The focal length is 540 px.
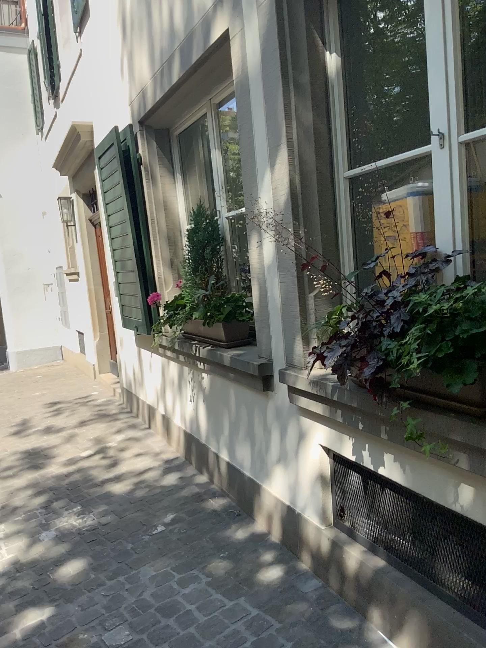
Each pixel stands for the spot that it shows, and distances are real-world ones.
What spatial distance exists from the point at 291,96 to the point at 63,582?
2349 millimetres

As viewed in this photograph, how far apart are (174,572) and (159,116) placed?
276cm

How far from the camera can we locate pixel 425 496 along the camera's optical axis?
1.66 m

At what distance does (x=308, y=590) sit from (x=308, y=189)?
5.33 feet

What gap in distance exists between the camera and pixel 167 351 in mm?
3684

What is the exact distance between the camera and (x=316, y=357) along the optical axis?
167 centimetres

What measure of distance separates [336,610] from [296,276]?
4.30 feet

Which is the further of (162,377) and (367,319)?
(162,377)

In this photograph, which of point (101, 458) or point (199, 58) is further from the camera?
point (101, 458)

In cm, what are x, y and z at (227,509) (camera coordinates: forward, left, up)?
(300, 9, -104)

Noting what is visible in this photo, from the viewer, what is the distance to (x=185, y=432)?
3.79m

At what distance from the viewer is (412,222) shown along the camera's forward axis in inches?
95.7

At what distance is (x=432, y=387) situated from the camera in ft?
5.03

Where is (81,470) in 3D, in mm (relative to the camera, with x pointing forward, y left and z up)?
(3830, 1156, -1054)

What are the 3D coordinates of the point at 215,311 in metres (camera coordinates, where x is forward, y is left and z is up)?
(3.05, 0.16, 0.06)

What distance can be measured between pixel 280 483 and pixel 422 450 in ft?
3.47

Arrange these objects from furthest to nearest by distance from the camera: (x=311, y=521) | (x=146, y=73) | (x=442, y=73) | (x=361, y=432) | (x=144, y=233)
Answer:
(x=144, y=233)
(x=146, y=73)
(x=311, y=521)
(x=361, y=432)
(x=442, y=73)

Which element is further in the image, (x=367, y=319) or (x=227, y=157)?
(x=227, y=157)

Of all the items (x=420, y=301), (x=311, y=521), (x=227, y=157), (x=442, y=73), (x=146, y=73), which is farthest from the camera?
(x=146, y=73)

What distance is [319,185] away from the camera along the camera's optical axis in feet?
7.04

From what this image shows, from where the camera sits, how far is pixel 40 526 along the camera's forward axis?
3088 mm

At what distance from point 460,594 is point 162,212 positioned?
123 inches

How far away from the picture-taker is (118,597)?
2.32 m
